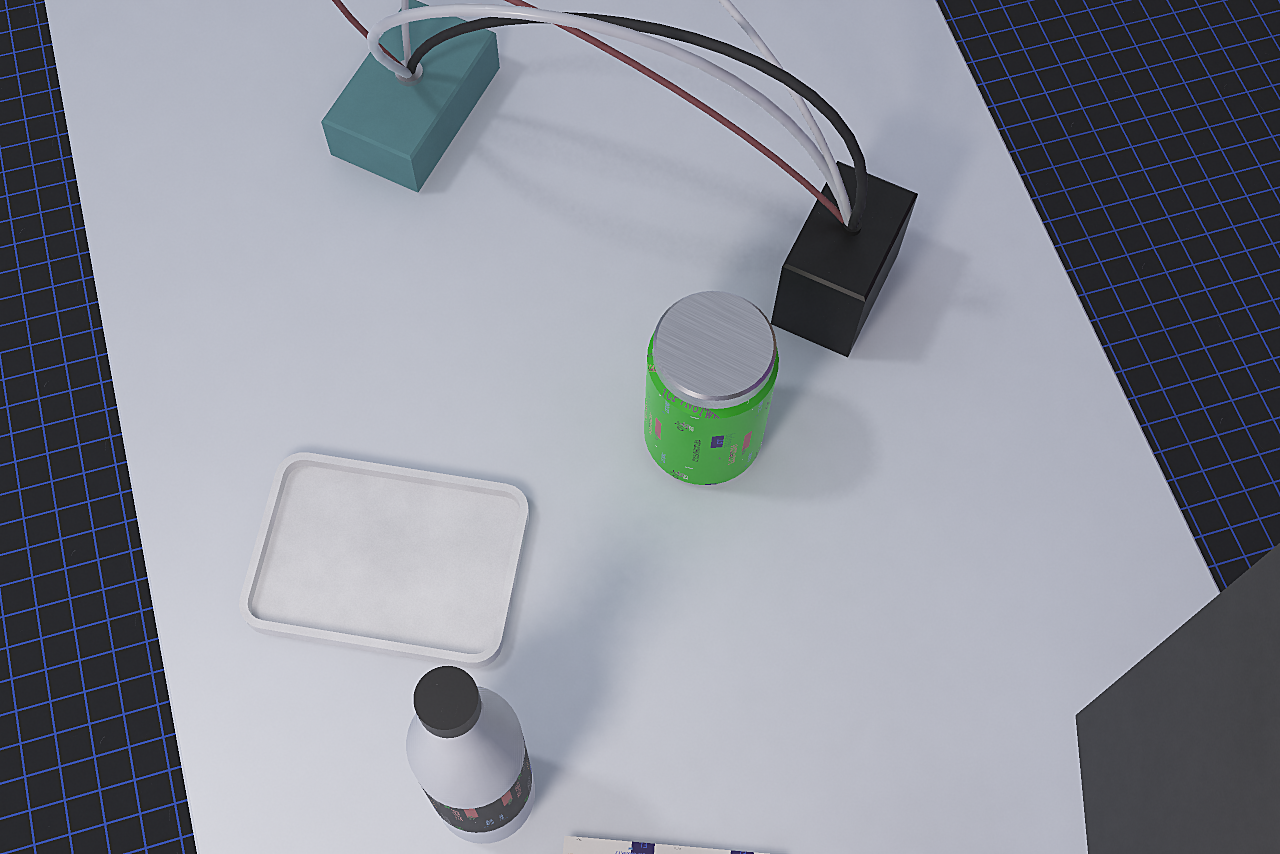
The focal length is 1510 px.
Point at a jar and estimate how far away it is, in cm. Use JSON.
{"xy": [709, 387], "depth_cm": 87.1}
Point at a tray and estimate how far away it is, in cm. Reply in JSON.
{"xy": [386, 560], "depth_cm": 95.8}
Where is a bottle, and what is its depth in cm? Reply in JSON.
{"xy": [470, 756], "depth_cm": 73.7}
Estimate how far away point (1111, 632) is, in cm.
94.9
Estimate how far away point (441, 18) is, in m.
1.084
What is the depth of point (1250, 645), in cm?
61.0
